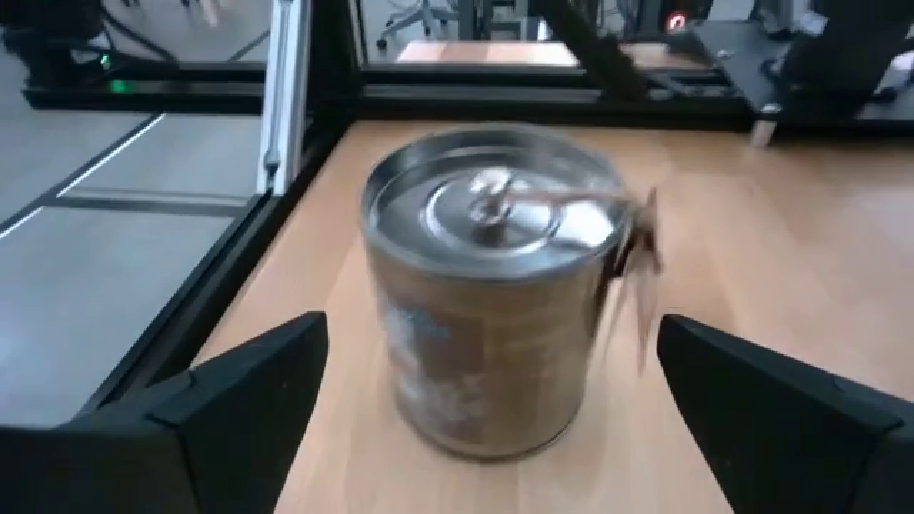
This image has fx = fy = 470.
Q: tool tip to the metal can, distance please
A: around 16 mm
